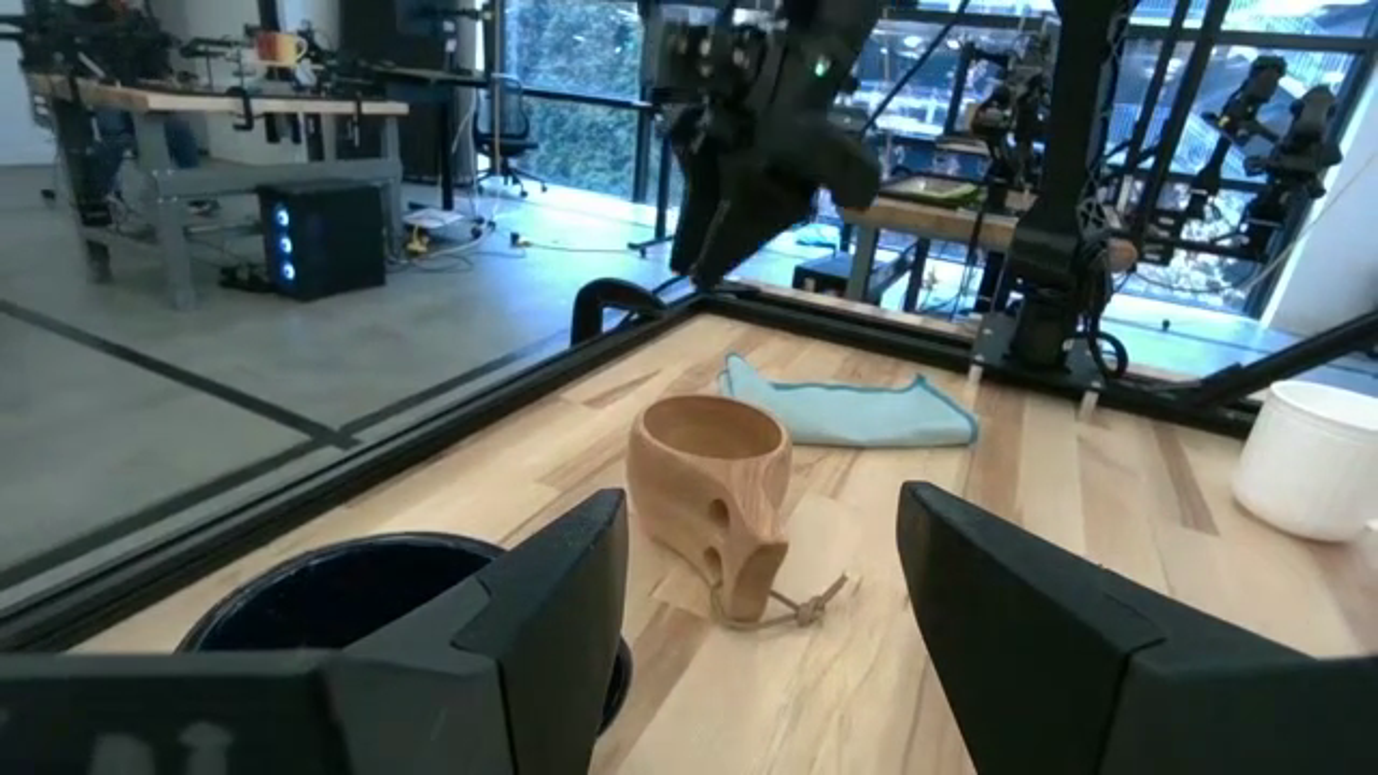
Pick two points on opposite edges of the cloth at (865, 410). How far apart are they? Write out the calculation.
Real span ≈ 20.7 cm
Edges: (724, 394), (976, 424)
Span in the image = √((976 - 724)² + (424 - 394)²) = 254 px
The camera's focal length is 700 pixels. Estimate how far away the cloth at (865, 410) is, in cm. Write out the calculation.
Depth = focal length × real span / span in the image = 700 × 20.7 / 254 = 57.0 cm
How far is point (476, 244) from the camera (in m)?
4.099
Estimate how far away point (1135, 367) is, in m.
0.768
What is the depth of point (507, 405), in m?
0.532
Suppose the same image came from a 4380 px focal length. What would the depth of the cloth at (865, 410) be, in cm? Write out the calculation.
Depth = focal length × real span / span in the image = 4380 × 20.7 / 254 = 357.0 cm
